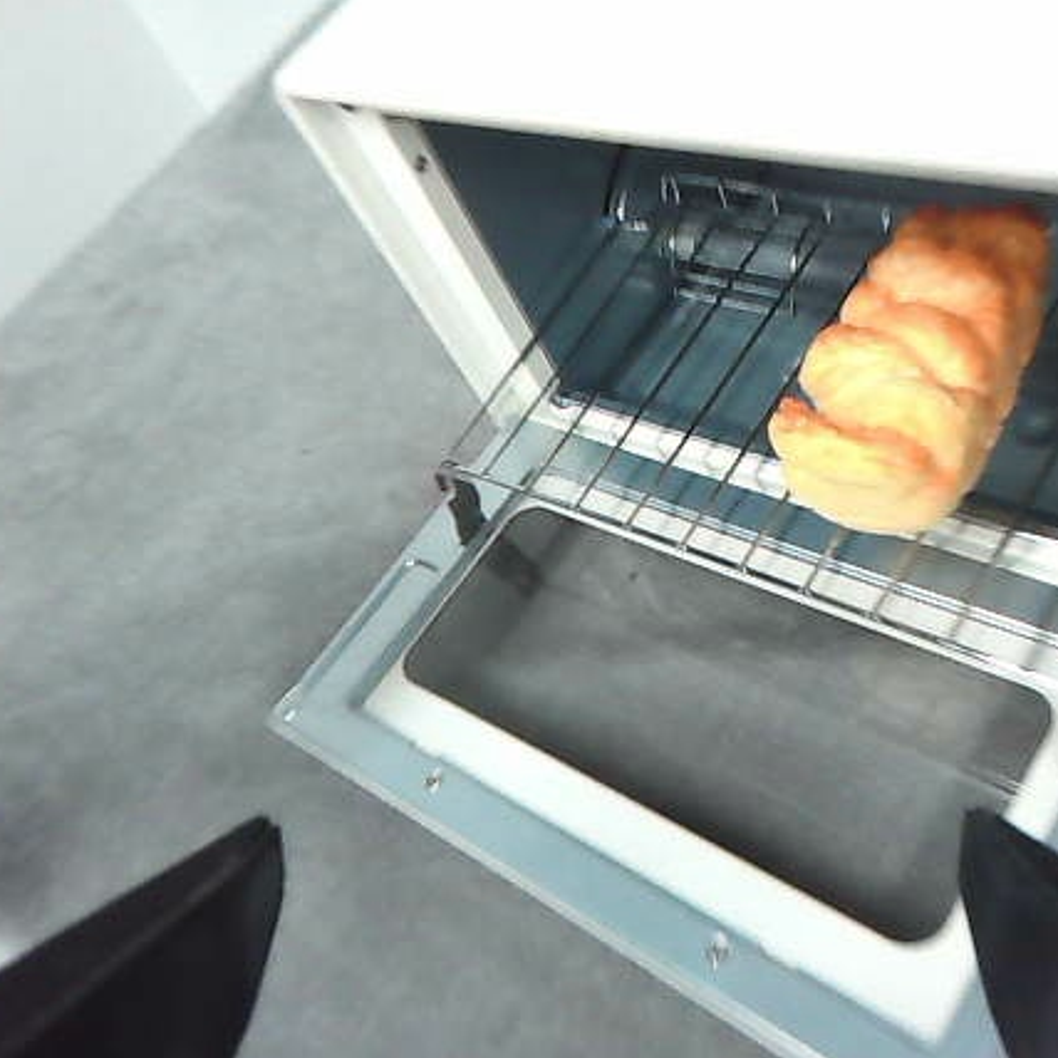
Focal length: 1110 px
Operator: width of the bread @ (920,362)? Tell me briefly.
Robot: From the image, the width of the bread @ (920,362) is estimated at 5.5 cm.
Operator: how big is the bread @ (920,362) lengthwise
Tell me briefly.
Robot: A ruler laid along the bread @ (920,362) would read about 10.3 cm.
Operator: How far away from the viewer does the lowered door @ (551,806) sit? Tell me briefly.
Robot: The lowered door @ (551,806) appears at a camera distance of 36.7 cm.
